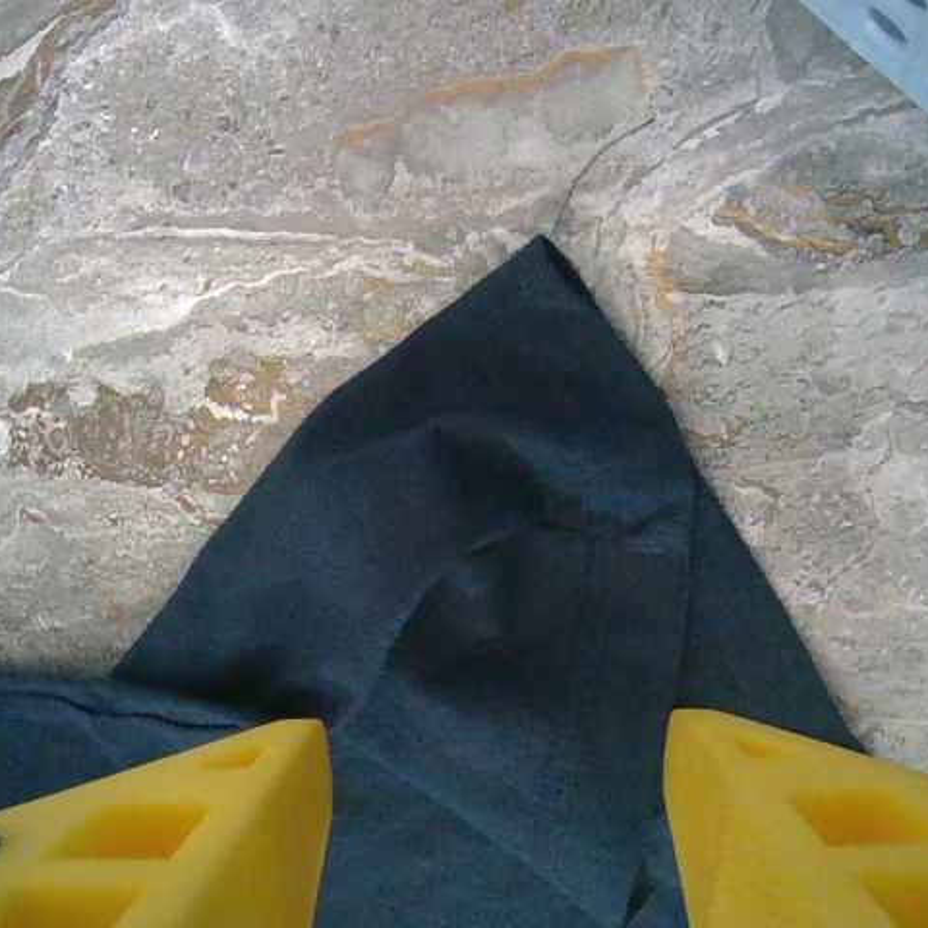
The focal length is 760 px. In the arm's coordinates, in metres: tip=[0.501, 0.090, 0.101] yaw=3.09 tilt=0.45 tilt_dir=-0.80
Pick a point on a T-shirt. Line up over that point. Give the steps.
T-shirt: pixel (526, 503)
Going straight down, the gripper lands at: (612, 577)
Error right in the picture ≈ -0.016 m
Error up in the picture ≈ 0.017 m
Picture right, in the arm's axes = (cos(yaw), sin(yaw)) = (cos(3.09), sin(3.09)) = (-0.999, 0.052)
Picture up, in the arm's axes = (-sin(yaw), cos(yaw)) = (-0.052, -0.999)
Move = error right · picture right + error up · picture up = -0.016 · (-0.999, 0.052) + 0.017 · (-0.052, -0.999) = (0.015, -0.018) m
Target = tip + move = (0.501, 0.090) + (0.015, -0.018) = (0.516, 0.072) m
Length of the move = √(0.015² + (-0.018)²) = 0.023 m
Already lined up (within 0.02 m)? 0.023 ≥ 0.02, so no
